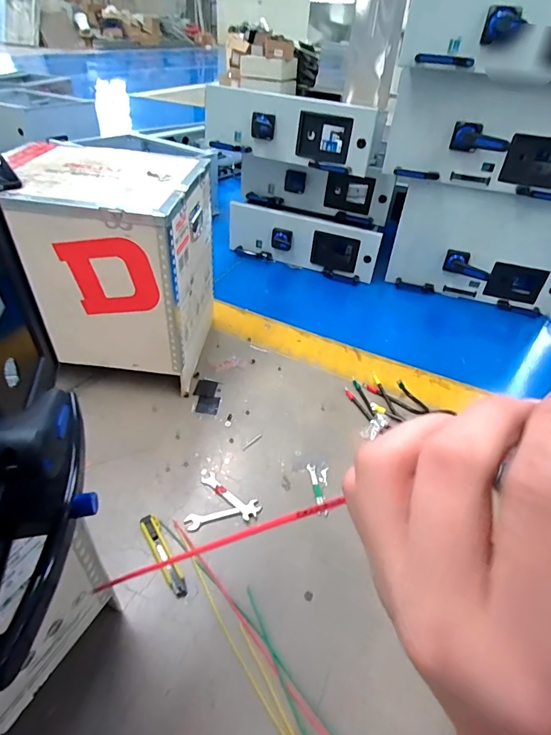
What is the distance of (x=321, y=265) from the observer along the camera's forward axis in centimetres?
157.6

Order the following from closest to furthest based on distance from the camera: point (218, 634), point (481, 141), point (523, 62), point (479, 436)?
point (479, 436) → point (218, 634) → point (523, 62) → point (481, 141)

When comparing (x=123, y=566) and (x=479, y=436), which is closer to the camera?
(x=479, y=436)

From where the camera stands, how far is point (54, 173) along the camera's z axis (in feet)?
2.77

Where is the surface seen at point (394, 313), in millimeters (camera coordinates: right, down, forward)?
(453, -208, 1572)

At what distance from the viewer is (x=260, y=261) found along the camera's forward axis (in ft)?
5.34

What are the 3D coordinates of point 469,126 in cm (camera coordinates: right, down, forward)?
(55.3, -68.6, 116.5)

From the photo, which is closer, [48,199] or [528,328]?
[48,199]

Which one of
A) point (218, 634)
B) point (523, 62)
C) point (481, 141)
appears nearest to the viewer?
point (218, 634)

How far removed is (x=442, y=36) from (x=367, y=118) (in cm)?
27.1

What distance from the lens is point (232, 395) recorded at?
1.06m

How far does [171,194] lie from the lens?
2.587 ft

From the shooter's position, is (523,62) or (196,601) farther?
(523,62)

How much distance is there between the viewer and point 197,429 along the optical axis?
0.97 m

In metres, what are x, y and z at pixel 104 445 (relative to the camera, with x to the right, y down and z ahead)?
(-0.373, 0.170, 0.904)

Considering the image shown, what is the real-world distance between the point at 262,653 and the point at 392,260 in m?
1.27

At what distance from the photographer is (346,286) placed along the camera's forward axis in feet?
5.11

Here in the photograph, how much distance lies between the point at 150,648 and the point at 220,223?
66.44 inches

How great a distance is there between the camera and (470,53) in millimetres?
1027

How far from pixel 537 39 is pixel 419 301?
0.78 metres

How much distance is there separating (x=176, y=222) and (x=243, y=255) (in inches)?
33.77

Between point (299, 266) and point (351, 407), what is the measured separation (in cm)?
74.4

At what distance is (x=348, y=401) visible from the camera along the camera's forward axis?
1.06m
